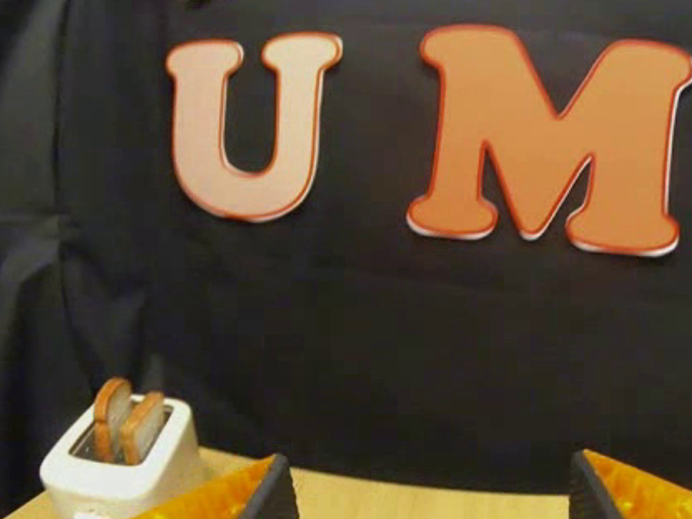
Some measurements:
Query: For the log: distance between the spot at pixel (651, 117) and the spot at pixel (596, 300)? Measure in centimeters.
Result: Close to 29.6 cm.
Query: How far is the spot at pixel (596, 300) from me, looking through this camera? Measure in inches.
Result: Roughly 27.1 in.
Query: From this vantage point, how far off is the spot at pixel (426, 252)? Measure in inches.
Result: Approximately 29.7 in.
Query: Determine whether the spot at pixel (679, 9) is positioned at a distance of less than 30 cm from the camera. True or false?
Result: false
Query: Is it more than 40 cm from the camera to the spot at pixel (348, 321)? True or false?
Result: true
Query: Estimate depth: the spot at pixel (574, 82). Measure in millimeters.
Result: Looks like 627 mm.
